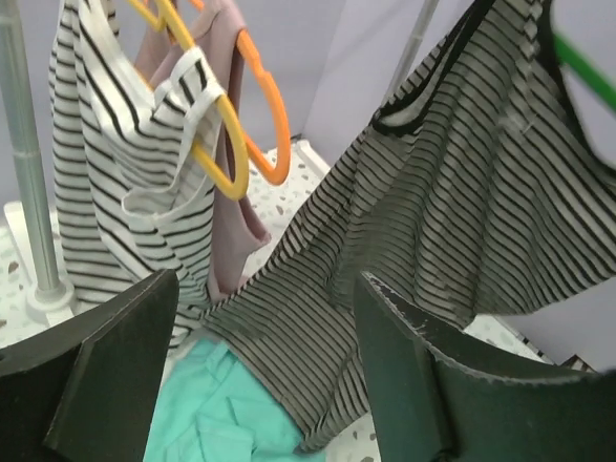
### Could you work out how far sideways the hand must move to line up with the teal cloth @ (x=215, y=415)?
Left by 7.6 centimeters.

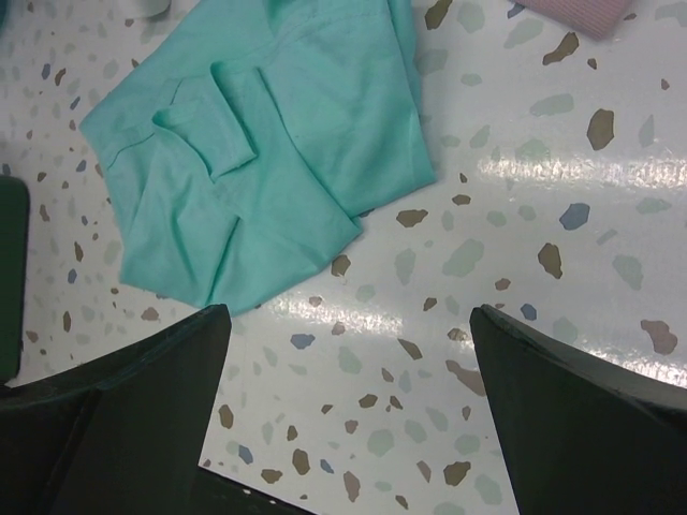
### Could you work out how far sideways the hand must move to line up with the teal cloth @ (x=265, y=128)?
Left by 5.5 centimeters.

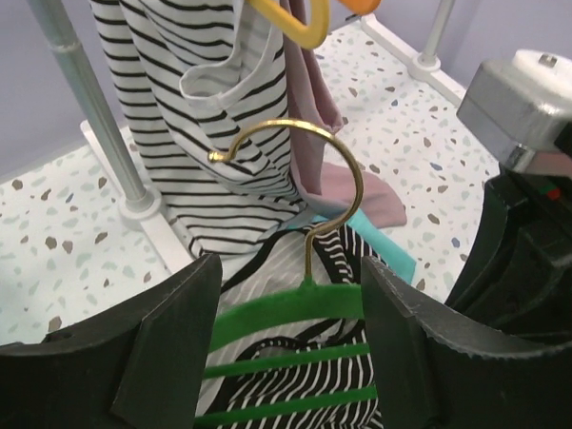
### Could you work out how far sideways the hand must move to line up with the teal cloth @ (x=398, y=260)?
Right by 12.1 centimeters.

